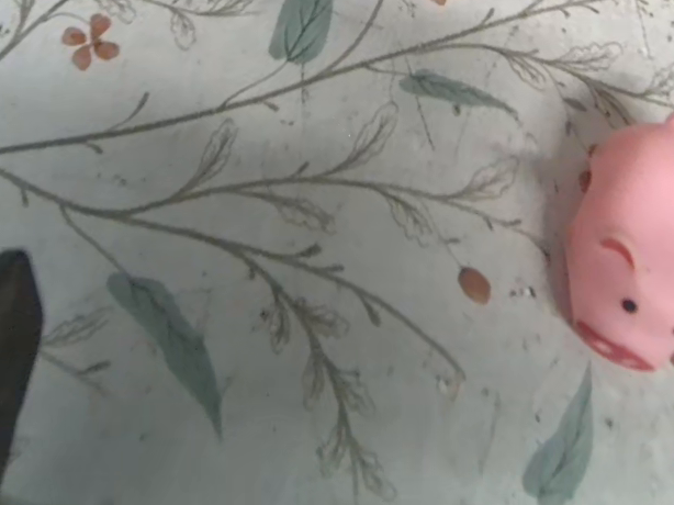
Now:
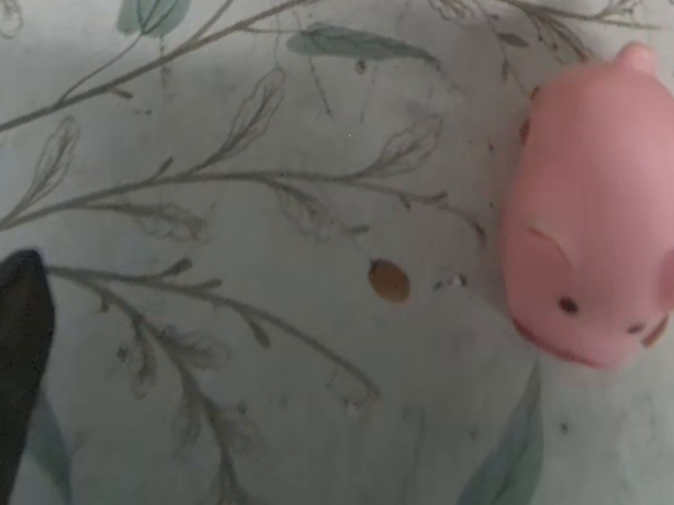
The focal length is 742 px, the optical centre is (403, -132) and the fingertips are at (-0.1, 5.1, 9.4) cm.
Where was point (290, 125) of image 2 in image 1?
[400, 149]
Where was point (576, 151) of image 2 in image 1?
[638, 181]
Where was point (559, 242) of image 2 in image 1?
[626, 249]
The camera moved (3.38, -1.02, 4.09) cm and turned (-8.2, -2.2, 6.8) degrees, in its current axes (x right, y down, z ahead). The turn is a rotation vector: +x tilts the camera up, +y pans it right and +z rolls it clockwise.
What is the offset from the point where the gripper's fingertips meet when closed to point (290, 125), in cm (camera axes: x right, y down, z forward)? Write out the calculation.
Match in image 1: (400, 149)
Lens distortion: small
With the camera's turn undone = (400, 149) rotated by (8.2, 2.2, -6.8) degrees = (454, 30)
Disparity in x = 454 − 290 = 164 px
Pixels from centre = 454 − 403 = 51 px
Depth = (focal length × move right − pixels from centre × move ahead) ÷ disparity = (742 × 3.38 − 51 × 4.09) ÷ 164 = (2507.96 − 208.59) ÷ 164 = 2299.37 ÷ 164 = 14.0 cm
Right of the camera ≈ -2.1 cm
Down from the camera ≈ 4.5 cm
Offset = (right, down, depth) − fingertips = (-2.1, 4.5, 14.0) − (-0.1, 5.1, 9.4) = (-2.0, -0.6, 4.6) cm
If I closed now, would that point be between the fingertips? no
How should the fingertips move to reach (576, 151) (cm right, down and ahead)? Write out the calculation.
Match in image 1: (638, 181)
Lens distortion: small
With the camera's turn undone = (638, 181) rotated by (8.2, 2.2, -6.8) degrees = (687, 36)
Disparity in y = 36 − 151 = -115 px
Pixels from centre = 36 − (-132) = 168 px
Depth = (focal length × move down − pixels from centre × move ahead) ÷ disparity = (742 × (-1.02) − 168 × 4.09) ÷ (-115) = (-756.84 − 687.12) ÷ (-115) = -1443.96 ÷ (-115) = 12.6 cm
Right of the camera ≈ 2.9 cm
Down from the camera ≈ 4.5 cm
Offset = (right, down, depth) − fingertips = (2.9, 4.5, 12.6) − (-0.1, 5.1, 9.4) = (3.0, -0.6, 3.2) cm
If I closed now, would that point be between the fingertips? no
